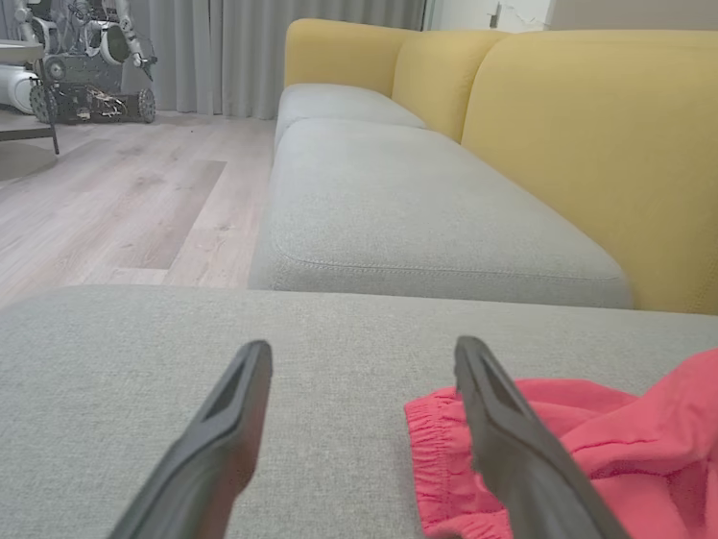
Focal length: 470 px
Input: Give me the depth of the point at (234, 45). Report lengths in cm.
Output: ~340.6 centimeters.
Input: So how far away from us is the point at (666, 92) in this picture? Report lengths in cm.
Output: ~74.0 centimeters.
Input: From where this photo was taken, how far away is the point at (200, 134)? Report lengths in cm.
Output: ~285.8 centimeters.
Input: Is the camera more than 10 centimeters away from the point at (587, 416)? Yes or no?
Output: Yes.
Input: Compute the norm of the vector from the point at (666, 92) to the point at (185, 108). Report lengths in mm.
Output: ~3393 millimeters.
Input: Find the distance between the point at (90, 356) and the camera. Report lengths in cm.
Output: ~33.4 centimeters.
